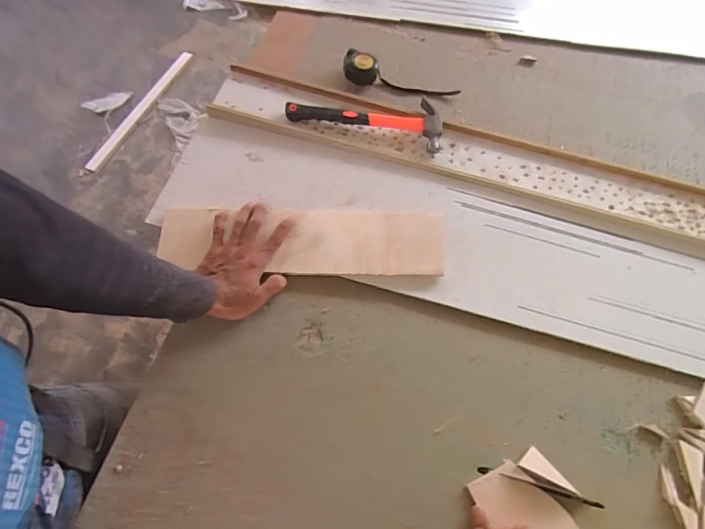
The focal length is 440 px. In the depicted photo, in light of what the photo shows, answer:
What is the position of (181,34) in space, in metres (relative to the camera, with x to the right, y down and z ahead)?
(-0.733, -0.987, 1.905)

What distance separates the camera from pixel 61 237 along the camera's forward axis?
1.251 feet

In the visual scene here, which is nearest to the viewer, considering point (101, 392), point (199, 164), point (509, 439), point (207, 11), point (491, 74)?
point (509, 439)

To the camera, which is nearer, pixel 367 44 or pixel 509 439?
pixel 509 439

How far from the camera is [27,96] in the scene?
1726mm

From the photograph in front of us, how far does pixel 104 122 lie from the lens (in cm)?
170.2

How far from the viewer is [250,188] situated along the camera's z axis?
2.313 ft

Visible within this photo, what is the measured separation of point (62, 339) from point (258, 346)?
103.0 centimetres

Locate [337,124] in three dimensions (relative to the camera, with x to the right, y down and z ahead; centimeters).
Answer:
(-2.4, -23.7, 74.1)

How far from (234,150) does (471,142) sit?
398mm

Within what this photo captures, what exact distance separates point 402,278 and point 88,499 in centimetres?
46.5

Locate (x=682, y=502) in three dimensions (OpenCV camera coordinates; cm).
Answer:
(40.7, 29.3, 52.7)

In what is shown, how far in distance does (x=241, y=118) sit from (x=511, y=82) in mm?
507

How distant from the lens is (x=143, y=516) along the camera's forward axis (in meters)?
0.51

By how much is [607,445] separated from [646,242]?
12.66 inches

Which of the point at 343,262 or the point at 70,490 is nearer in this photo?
the point at 70,490

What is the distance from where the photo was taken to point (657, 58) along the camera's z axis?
849 millimetres

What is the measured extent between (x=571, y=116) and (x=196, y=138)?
0.67 meters

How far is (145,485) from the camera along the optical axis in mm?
518

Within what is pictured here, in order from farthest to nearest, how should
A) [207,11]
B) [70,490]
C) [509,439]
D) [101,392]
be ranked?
1. [207,11]
2. [101,392]
3. [509,439]
4. [70,490]

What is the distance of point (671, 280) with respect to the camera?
0.65 metres

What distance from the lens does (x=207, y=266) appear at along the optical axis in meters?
0.61

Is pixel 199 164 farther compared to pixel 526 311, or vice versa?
pixel 199 164
